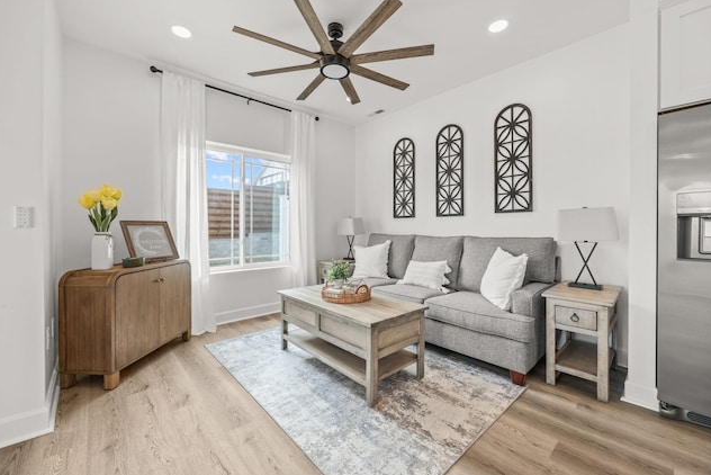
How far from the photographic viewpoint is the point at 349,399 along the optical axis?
212 cm

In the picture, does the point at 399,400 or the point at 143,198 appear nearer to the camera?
the point at 399,400

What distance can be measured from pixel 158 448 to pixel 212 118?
328 cm

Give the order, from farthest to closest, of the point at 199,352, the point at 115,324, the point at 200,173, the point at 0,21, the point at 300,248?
the point at 300,248 > the point at 200,173 > the point at 199,352 > the point at 115,324 > the point at 0,21

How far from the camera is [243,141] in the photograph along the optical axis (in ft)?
12.7

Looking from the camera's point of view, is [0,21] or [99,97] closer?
[0,21]

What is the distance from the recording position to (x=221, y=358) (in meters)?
2.77

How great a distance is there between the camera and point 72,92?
2797 mm

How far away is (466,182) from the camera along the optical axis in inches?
143

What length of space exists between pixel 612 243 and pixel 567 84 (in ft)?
4.98

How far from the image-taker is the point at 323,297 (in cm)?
256

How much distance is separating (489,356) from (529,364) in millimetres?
271

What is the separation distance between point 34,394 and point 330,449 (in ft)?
5.79

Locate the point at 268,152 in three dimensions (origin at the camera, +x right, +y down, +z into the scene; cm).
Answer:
(-118, -115, 411)

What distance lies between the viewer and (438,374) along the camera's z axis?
97.4 inches

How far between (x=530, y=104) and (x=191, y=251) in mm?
3924

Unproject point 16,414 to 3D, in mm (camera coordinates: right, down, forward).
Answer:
(-1925, 1005, 1728)

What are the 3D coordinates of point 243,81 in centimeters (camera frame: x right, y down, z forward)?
(-130, -181, 352)

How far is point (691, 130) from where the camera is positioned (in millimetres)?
1797

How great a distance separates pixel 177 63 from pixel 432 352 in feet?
12.8

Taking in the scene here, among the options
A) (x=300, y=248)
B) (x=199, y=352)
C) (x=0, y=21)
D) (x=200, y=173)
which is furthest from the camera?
(x=300, y=248)

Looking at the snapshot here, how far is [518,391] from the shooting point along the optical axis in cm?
222
